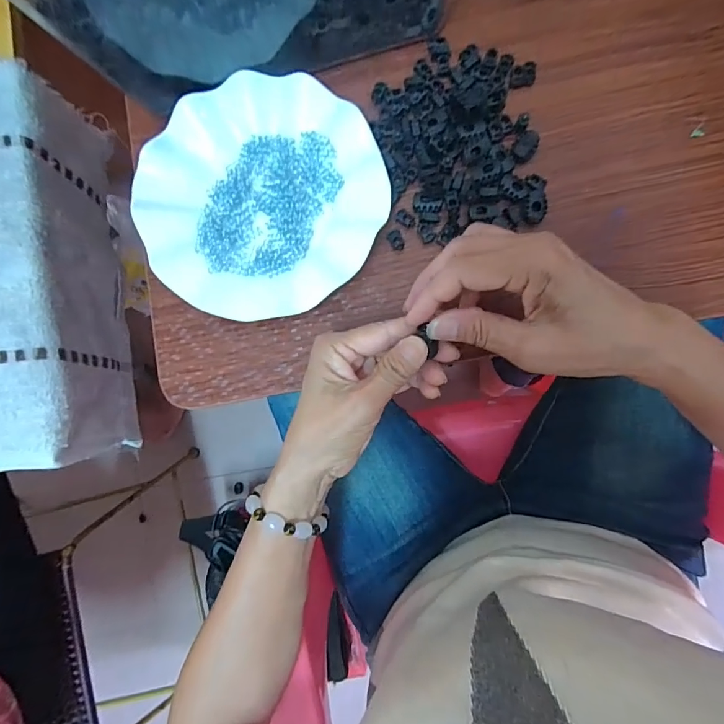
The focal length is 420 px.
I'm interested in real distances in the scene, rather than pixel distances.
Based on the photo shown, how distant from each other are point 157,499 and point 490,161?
0.843 metres

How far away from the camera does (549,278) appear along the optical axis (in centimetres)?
21.2

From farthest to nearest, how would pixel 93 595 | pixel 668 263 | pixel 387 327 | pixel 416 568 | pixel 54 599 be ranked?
pixel 93 595 > pixel 54 599 > pixel 416 568 > pixel 668 263 > pixel 387 327

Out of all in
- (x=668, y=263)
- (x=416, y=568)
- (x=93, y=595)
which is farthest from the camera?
(x=93, y=595)

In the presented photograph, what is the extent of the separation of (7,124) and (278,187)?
276mm

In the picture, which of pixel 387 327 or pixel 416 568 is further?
pixel 416 568

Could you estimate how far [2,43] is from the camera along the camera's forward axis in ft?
1.273

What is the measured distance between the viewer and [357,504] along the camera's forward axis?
41.8cm

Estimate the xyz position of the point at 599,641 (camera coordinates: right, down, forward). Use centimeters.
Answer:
(12.9, 15.3, 22.9)

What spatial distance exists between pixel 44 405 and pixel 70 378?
3.3 cm

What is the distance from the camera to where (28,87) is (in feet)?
1.306

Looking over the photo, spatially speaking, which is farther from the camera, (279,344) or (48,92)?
(48,92)

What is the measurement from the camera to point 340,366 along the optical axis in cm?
26.5

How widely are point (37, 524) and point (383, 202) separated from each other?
2.323 ft

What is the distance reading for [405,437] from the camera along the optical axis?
45.5cm

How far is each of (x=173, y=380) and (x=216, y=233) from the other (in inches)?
4.68

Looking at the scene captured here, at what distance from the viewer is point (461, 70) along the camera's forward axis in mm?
322

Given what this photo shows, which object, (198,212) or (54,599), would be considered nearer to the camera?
(198,212)

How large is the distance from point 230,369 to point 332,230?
13.4cm

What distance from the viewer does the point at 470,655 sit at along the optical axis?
24.1 centimetres

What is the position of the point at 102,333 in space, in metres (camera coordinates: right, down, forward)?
(-0.276, -0.031, 0.446)

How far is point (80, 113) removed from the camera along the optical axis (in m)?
0.465

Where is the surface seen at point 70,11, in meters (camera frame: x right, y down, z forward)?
(-0.178, -0.215, 0.257)
